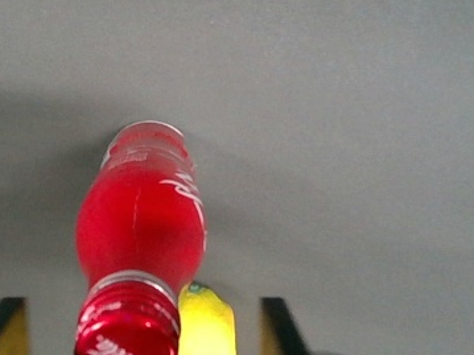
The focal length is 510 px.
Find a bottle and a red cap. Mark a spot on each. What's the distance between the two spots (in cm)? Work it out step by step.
Bottle: at (140, 236), depth: about 15.9 cm
Red cap: at (128, 325), depth: about 11.9 cm
Gap across the image: about 1.3 cm
Depth gap = 15.9 - 11.9 = 4.0 cm
Total distance = sqrt(gap across the image^2 + depth gap^2) = sqrt(1.3^2 + 4.0^2) = 4.2 cm
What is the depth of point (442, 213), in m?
0.301
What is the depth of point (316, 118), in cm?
28.6
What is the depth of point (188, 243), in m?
0.167
